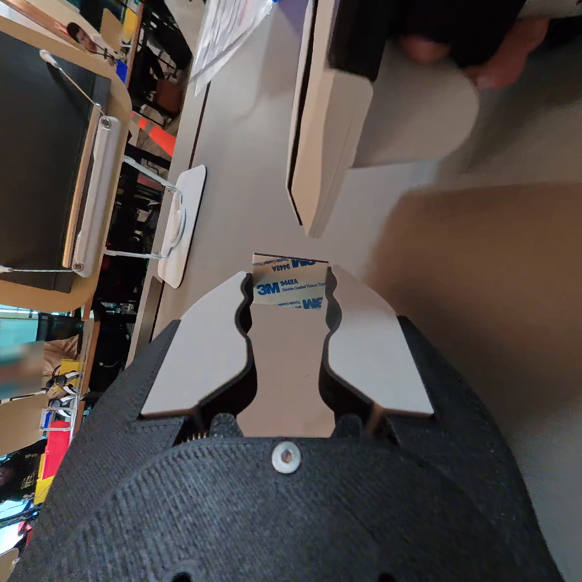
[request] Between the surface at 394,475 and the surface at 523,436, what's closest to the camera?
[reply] The surface at 394,475.
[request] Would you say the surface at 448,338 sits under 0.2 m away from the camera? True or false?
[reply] True.
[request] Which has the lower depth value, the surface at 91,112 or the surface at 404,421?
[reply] The surface at 404,421.
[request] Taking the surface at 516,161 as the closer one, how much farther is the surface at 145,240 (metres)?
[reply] 3.566 m.
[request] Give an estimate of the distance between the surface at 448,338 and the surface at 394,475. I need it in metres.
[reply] 0.103 m.
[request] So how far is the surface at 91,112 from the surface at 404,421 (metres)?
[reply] 0.459 m.
